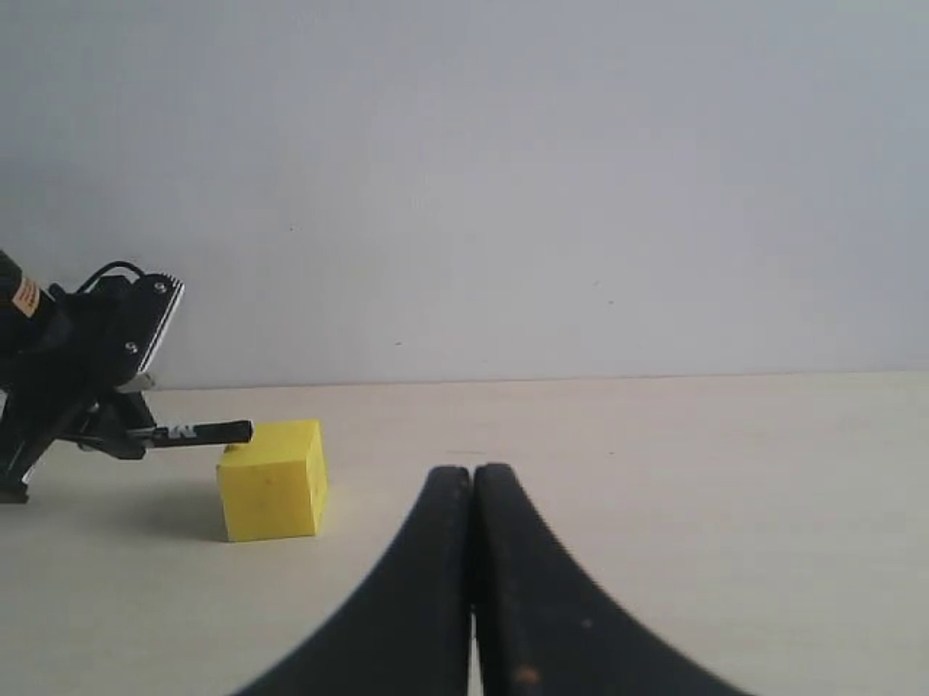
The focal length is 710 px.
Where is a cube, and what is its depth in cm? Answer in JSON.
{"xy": [272, 480], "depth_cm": 45.0}
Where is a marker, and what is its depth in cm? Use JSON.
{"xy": [196, 432], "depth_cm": 45.6}
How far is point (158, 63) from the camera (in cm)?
62.1
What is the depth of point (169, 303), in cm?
45.8
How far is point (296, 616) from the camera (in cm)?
39.5
